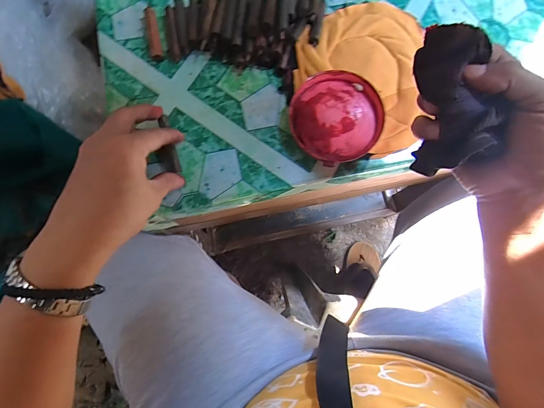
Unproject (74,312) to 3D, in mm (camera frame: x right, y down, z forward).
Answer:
(-142, 78, 224)

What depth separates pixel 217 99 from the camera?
1.149ft

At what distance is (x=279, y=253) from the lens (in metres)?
0.961

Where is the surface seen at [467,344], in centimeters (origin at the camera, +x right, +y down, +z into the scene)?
(21.7, 15.6, 36.8)

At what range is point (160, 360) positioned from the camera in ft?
1.137

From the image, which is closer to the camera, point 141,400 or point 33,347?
point 33,347

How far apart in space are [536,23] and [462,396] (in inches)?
16.76

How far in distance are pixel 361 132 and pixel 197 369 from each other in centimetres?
30.8

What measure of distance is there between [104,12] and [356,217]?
2.368ft

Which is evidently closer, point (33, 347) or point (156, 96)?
point (33, 347)

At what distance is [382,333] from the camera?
0.406 meters

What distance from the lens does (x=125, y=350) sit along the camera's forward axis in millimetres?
354

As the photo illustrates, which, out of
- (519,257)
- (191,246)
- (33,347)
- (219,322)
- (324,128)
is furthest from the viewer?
(191,246)

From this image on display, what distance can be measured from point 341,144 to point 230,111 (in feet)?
0.406

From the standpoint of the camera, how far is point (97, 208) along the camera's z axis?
227 millimetres

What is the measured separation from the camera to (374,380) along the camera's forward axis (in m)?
0.324

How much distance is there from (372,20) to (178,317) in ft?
1.330

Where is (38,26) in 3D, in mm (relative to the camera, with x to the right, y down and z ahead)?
(-373, -283, 496)

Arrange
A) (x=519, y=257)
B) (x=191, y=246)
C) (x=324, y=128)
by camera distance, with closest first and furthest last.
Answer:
(x=519, y=257) → (x=324, y=128) → (x=191, y=246)

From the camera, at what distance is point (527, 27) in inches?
15.44

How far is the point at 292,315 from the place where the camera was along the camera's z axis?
508 millimetres

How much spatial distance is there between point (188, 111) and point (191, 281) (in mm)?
203

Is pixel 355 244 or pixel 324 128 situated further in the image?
pixel 355 244
